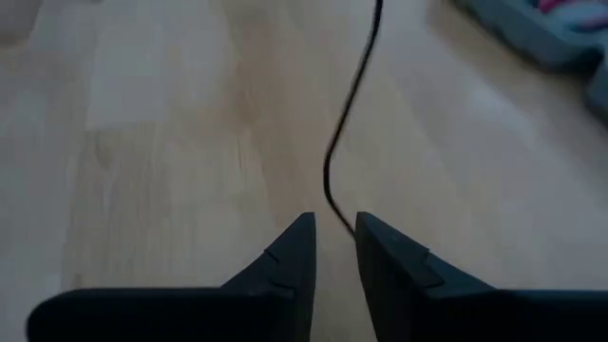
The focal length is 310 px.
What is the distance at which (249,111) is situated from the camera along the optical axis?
0.552 ft

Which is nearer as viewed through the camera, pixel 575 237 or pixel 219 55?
pixel 575 237

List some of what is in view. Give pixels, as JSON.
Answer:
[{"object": "wire", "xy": [351, 103]}]

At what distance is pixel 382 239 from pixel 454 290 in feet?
0.08

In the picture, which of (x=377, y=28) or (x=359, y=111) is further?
(x=377, y=28)

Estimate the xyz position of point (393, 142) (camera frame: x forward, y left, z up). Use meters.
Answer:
(0.158, -0.045, 0.016)

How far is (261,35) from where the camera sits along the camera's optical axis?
205 millimetres

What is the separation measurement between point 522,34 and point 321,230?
172 mm

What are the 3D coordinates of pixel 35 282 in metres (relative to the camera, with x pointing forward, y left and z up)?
(0.120, 0.106, -0.043)

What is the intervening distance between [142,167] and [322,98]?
0.327 feet

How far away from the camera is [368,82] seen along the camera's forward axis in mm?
181

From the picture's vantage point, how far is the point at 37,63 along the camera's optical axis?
0.19m

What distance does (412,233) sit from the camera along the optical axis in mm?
131

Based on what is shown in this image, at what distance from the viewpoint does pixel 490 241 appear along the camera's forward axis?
0.13m

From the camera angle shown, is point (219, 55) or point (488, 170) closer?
point (488, 170)

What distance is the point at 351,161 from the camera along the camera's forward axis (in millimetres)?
151

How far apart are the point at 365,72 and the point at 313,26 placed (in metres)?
0.06

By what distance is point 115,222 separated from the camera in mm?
133
